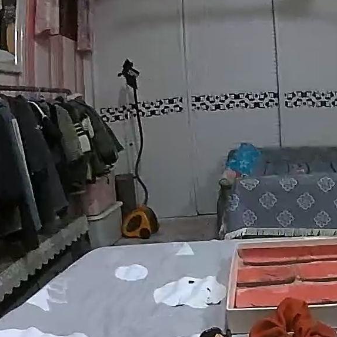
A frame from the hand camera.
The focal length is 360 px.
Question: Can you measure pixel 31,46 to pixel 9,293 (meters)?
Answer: 2.00 meters

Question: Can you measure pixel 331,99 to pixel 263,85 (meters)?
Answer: 0.72 meters

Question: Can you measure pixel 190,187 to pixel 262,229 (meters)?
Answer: 2.15 meters

